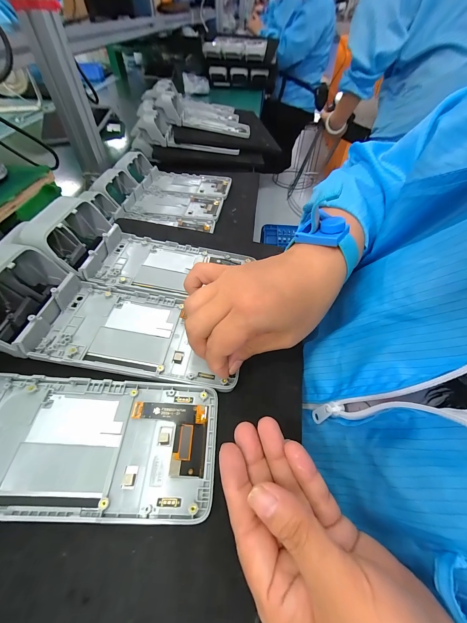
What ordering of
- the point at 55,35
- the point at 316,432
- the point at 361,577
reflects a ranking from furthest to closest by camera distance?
the point at 55,35 > the point at 316,432 > the point at 361,577

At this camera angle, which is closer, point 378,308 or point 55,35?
point 378,308

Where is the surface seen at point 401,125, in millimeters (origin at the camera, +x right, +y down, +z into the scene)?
(543, -602, 823)

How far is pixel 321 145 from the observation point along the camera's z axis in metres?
1.431

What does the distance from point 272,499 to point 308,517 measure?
0.017 m

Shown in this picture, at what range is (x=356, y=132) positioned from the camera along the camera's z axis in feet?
3.530

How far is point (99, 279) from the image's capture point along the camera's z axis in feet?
0.805

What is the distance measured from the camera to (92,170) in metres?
0.513

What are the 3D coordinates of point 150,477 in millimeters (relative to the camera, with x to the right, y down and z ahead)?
(-51, 102, 156)

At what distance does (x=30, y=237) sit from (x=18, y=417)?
14.4 centimetres

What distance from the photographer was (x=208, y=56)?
126.6 centimetres

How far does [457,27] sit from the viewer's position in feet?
2.206

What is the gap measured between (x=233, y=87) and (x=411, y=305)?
1707 mm

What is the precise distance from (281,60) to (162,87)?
1597 millimetres

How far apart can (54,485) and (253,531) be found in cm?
11.8

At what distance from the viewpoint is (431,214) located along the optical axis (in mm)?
178

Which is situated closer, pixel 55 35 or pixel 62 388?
pixel 62 388

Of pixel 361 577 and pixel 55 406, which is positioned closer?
pixel 361 577

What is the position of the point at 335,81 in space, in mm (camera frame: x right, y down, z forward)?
(723, -1624, 1796)

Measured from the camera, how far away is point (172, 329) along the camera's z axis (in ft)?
0.736

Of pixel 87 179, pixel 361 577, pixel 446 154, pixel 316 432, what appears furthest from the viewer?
pixel 87 179

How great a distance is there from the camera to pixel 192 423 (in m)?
0.176

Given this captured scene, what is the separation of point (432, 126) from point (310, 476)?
0.892 ft
